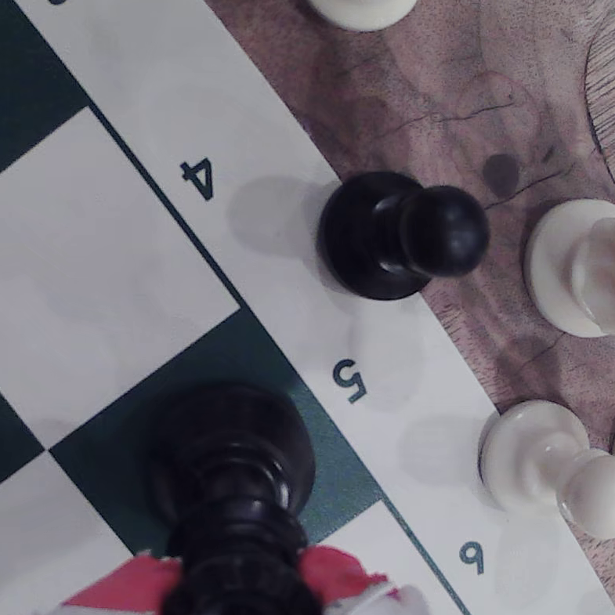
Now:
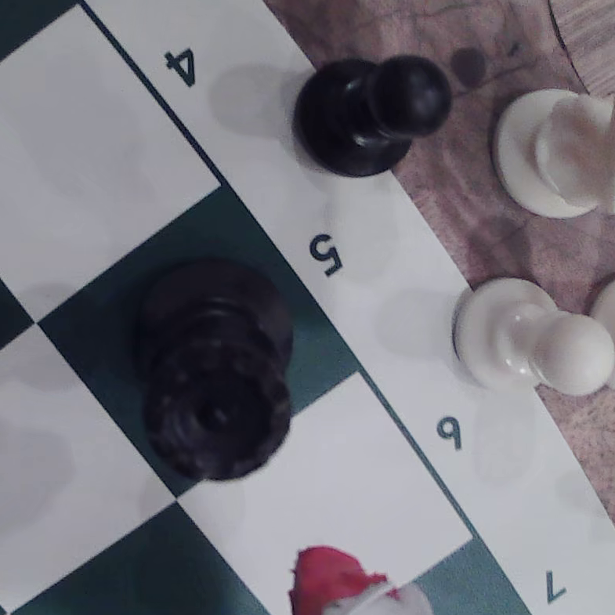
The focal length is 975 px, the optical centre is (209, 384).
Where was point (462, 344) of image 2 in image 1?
[488, 469]
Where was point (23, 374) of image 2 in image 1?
[35, 501]
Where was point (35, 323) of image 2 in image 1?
[46, 451]
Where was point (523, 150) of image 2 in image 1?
[557, 269]
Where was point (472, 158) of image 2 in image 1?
[503, 275]
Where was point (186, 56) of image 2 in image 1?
[203, 166]
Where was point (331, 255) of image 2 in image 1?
[355, 381]
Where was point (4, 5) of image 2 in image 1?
[8, 108]
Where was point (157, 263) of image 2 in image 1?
[173, 390]
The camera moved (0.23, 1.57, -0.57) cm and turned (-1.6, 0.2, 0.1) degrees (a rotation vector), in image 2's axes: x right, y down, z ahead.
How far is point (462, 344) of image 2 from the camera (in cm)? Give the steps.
In image 1: (488, 469)
Lens distortion: too large to triangulate
Depth ≈ 14.9 cm
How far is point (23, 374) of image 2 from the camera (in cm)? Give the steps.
In image 1: (35, 501)
Lens distortion: small
Corrected for the turn = (35, 501) rotated by (1.6, -0.2, -0.1) degrees = (32, 474)
Disparity in y = 474 - 374 = 100 px
Pixels from centre = 474 - 384 = 90 px
Depth = (focal length * move down - pixels from centre * move ahead) / disparity = (975 * 1.57 - 90 * (-0.57)) / 100 = (1530.75 - (-51.3)) / 100 = 1582.05 / 100 = 15.8 cm
